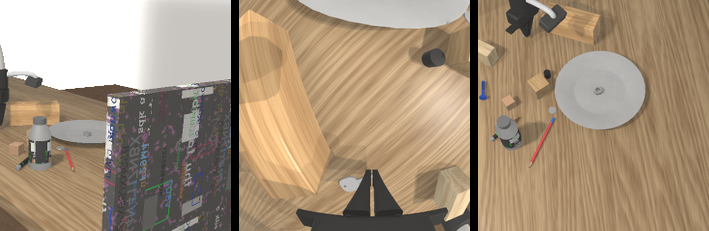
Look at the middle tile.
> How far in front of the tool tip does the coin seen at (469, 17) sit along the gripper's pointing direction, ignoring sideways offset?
0.9 in.
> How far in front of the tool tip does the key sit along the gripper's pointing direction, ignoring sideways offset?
0.3 in.
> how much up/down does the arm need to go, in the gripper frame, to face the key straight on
Down by 1.0 in.
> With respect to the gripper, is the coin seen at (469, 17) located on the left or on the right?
Right.
